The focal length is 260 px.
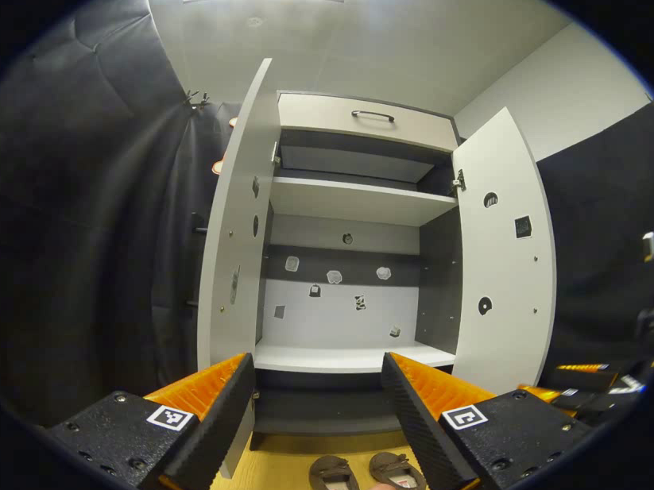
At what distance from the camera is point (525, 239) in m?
0.33

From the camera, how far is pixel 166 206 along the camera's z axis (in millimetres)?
759

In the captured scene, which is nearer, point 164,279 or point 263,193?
point 263,193

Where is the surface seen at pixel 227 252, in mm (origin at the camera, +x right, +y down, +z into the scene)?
(-106, 10, 256)

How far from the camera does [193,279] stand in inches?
30.64

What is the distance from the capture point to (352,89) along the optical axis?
66.91 inches

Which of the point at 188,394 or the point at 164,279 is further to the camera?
the point at 164,279

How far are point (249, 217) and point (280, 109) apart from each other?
40.5cm

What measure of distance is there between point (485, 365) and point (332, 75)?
2145 millimetres

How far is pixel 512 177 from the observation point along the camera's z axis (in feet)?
1.20

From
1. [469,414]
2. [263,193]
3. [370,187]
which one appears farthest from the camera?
[370,187]

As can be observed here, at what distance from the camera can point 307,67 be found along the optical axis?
1487 millimetres

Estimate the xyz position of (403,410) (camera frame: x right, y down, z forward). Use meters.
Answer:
(0.038, 0.090, 0.093)

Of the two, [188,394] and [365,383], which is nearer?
[188,394]

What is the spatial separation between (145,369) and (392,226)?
0.97 m

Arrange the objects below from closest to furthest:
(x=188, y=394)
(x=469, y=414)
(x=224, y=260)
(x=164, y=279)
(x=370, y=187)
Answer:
1. (x=469, y=414)
2. (x=188, y=394)
3. (x=224, y=260)
4. (x=370, y=187)
5. (x=164, y=279)

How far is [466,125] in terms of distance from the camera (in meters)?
1.66

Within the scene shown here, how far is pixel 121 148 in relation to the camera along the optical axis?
475 mm

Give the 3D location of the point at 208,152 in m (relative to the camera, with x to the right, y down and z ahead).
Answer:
(-0.451, -0.406, 0.840)

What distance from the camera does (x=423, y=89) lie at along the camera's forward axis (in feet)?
5.17

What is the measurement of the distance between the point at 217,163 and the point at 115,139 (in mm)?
428

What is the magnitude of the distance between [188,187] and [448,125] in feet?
2.93

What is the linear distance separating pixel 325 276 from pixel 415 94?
6.254 feet
